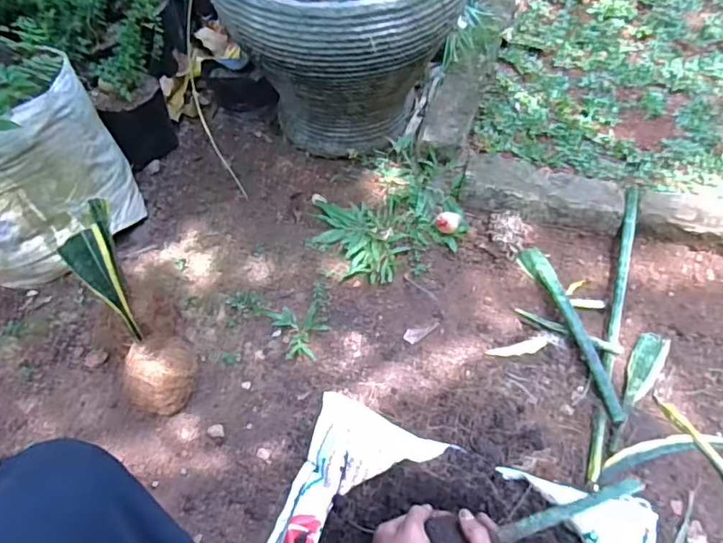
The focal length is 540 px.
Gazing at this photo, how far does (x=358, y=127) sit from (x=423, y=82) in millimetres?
190

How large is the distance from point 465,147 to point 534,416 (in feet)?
1.575

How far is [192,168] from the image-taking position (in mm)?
1063

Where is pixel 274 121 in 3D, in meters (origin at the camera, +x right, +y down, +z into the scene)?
(-0.178, -0.306, 1.100)

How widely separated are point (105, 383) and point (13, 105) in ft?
1.347

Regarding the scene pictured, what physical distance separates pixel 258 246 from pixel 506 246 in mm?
427

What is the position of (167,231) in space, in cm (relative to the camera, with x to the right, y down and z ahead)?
(-35.5, -7.4, 98.2)

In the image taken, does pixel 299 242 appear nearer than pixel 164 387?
No

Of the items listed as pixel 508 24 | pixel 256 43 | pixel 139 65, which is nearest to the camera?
pixel 256 43

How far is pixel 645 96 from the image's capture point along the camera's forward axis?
1.095 meters

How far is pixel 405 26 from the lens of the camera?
766 mm

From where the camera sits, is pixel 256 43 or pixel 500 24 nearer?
pixel 256 43

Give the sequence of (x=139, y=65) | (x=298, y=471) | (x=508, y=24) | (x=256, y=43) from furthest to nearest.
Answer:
(x=508, y=24), (x=139, y=65), (x=256, y=43), (x=298, y=471)

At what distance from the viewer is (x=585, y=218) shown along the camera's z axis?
908mm

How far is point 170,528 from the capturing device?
37.2 centimetres

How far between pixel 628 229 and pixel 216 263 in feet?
2.243

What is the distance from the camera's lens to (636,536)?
672 millimetres

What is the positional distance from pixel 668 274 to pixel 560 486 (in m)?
0.412

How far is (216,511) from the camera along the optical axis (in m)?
0.708

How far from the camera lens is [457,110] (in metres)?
1.022

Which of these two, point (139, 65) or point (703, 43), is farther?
point (703, 43)

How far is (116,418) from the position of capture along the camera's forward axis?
2.572 feet

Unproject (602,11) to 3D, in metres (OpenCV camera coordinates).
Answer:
(0.555, -0.599, 1.273)
